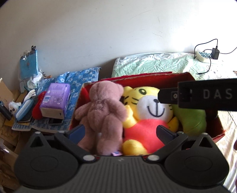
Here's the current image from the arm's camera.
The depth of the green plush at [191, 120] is 0.17 m.
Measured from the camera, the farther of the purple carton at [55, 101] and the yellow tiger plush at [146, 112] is the purple carton.
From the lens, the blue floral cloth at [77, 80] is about 0.56 m away.
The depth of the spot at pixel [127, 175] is 0.05 m.
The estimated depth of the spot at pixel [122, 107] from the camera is 0.18 m.
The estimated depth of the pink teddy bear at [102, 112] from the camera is 0.18 m.
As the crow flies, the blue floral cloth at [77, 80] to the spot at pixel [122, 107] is 0.46 m.
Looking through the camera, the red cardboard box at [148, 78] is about 0.26 m away.
